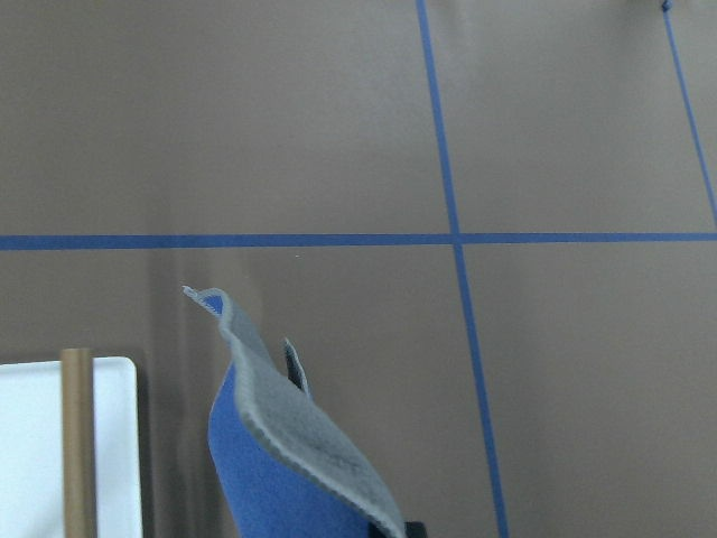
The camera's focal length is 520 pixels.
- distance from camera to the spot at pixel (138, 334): 368mm
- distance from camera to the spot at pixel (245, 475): 219mm
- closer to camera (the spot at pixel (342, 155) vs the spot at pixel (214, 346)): The spot at pixel (214, 346)
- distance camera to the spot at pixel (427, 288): 470mm
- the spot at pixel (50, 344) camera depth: 346mm
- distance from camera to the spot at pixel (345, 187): 457mm
